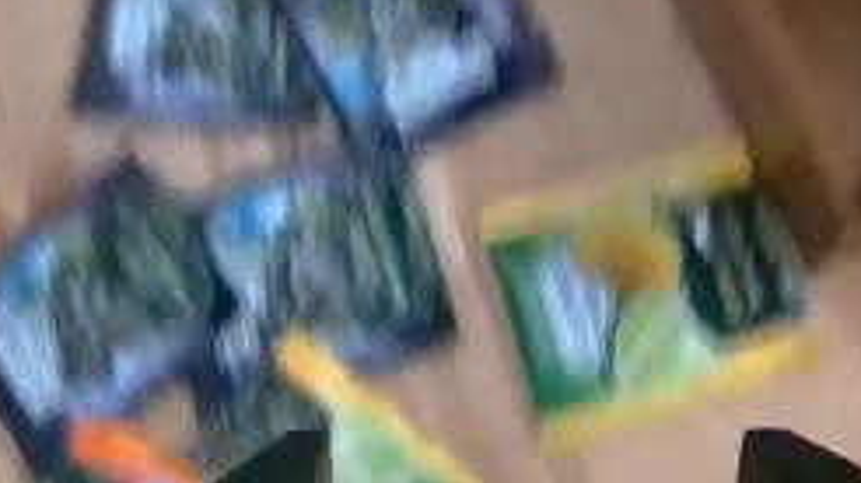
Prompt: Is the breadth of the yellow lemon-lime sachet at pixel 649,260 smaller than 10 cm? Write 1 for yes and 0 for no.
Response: 1

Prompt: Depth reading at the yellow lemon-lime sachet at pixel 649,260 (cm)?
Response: 30.4

